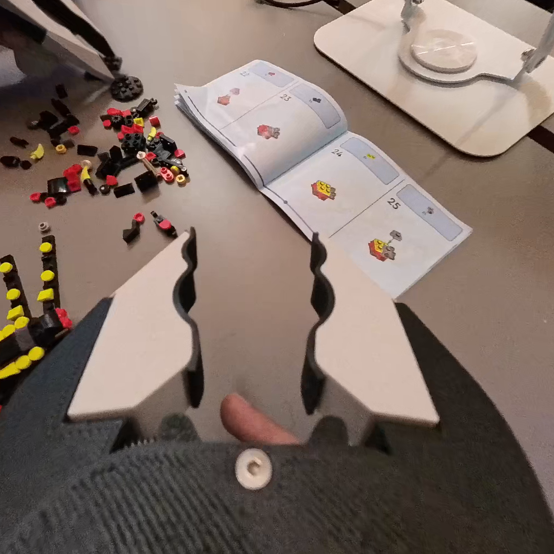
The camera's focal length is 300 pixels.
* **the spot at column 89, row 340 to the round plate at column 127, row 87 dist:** 31 cm
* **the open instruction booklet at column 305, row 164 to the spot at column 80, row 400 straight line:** 24 cm
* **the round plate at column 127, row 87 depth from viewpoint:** 28 cm
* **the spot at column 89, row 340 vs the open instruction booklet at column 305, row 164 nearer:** the spot at column 89, row 340
